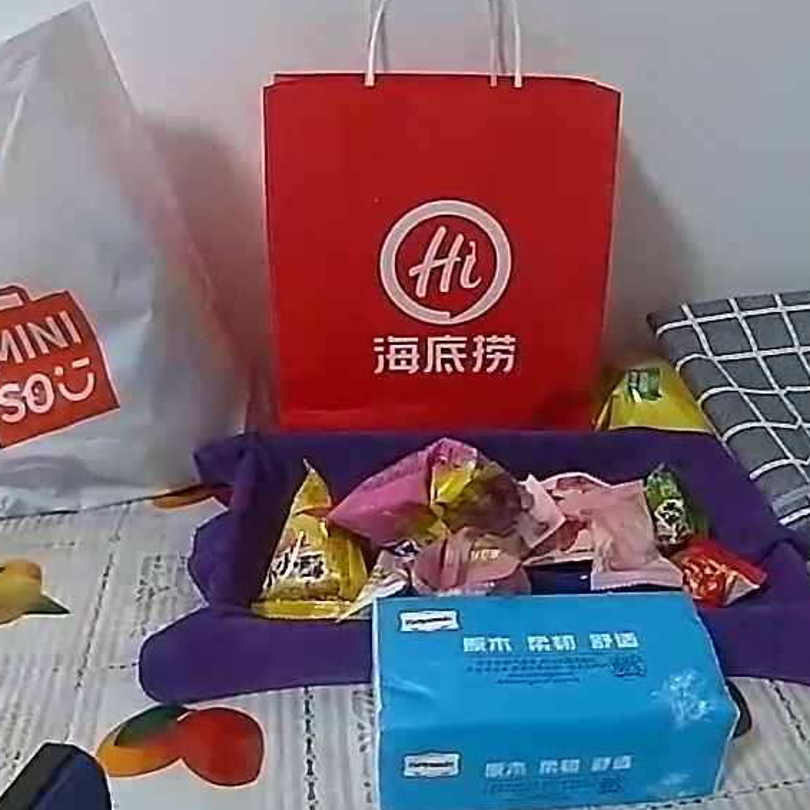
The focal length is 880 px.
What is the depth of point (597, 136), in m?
0.53
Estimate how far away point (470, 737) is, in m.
0.35
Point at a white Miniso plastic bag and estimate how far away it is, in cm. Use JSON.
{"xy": [13, 309], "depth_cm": 48.2}
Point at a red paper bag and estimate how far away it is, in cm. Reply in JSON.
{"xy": [440, 255], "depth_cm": 55.2}
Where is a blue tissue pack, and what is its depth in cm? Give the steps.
Position in the image: (544, 720)
Opposite edges: (375, 707), (736, 700)
Apparent size = √((736 - 375)² + (707 - 700)²) = 361 px
Physical size ≈ 15.4 cm
Depth = focal length × physical size / apparent size = 880 × 15.4 / 361 = 37.5 cm
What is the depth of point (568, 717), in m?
0.35
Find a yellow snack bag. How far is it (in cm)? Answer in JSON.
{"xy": [644, 398], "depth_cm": 64.9}
